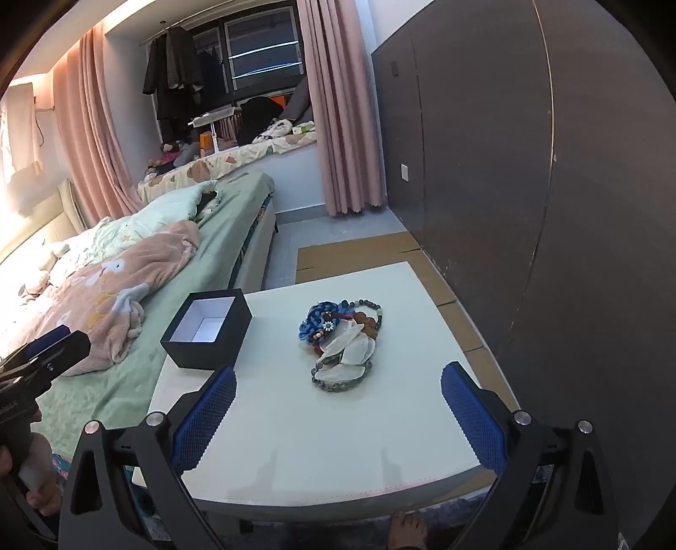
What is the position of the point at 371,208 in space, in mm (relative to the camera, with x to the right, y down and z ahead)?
(266, -632, 1954)

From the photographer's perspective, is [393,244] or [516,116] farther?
[393,244]

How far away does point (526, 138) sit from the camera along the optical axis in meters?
0.414

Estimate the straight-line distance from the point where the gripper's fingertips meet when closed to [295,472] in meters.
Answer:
0.179

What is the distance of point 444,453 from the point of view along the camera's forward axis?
206mm

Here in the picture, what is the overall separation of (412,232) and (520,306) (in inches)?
37.60

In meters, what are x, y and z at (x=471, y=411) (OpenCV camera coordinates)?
(0.048, 0.043, 0.077)

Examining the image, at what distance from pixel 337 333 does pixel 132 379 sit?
0.372 metres

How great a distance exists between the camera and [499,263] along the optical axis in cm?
67.9

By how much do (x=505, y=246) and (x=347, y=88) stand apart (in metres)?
1.386

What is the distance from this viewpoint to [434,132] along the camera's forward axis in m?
0.876

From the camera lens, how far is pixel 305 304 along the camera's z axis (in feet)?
1.411

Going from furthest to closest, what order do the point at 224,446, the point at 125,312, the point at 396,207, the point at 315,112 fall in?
the point at 396,207, the point at 315,112, the point at 125,312, the point at 224,446

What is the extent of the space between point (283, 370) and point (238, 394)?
7.0 cm

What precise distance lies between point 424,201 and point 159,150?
8.678 feet

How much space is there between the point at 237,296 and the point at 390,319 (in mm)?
233

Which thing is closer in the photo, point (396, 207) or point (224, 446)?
point (224, 446)

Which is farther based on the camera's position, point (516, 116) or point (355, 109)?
point (355, 109)

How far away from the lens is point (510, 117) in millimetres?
437

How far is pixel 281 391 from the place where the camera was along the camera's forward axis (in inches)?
11.85

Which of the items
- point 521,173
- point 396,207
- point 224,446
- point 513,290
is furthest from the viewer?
point 396,207

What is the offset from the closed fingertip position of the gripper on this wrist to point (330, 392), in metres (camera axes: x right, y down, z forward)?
(-0.010, 0.086, 0.163)

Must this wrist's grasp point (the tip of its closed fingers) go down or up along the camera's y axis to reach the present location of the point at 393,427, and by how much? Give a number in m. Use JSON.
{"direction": "down", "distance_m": 0.110}

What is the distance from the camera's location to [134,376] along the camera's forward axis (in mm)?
333

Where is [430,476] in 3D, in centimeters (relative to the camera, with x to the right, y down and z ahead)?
(9.0, 17.9, 19.0)

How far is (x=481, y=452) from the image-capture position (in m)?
0.064

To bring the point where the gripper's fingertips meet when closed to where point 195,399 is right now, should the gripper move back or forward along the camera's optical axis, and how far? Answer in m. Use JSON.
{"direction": "back", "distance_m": 0.052}
